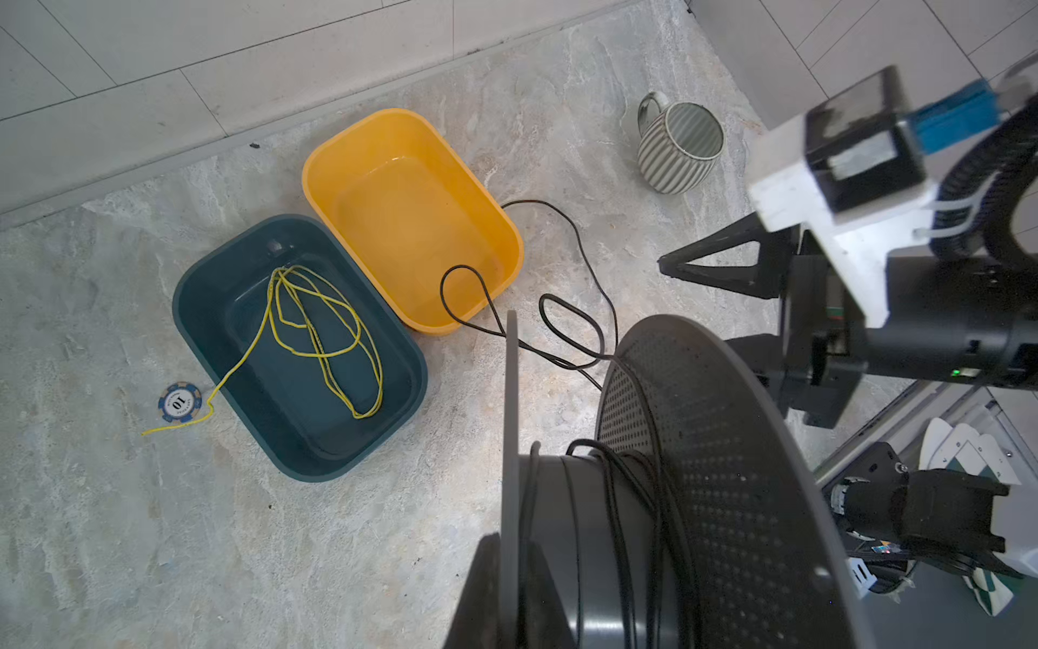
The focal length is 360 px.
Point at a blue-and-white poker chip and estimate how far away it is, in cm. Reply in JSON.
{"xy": [181, 397], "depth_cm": 38.6}
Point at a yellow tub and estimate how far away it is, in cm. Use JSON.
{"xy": [394, 192], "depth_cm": 46.6}
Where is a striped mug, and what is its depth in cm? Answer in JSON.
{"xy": [683, 138], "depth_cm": 50.6}
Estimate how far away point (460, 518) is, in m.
0.41
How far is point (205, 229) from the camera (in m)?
0.43
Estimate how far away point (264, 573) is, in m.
0.37
